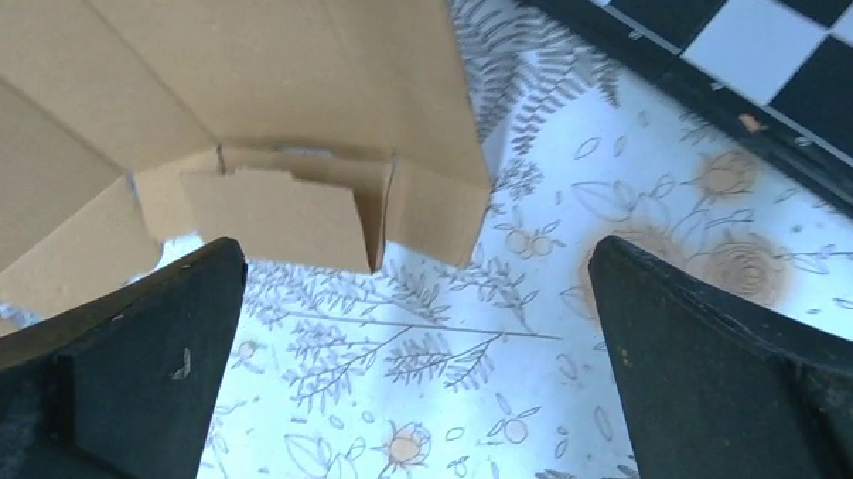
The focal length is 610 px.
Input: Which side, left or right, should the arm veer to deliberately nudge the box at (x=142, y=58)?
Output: Left
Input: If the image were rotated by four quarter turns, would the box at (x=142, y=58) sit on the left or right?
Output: Left
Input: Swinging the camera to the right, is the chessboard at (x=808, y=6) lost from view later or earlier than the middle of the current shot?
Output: Later
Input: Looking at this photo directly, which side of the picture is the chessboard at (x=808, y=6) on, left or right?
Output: Right
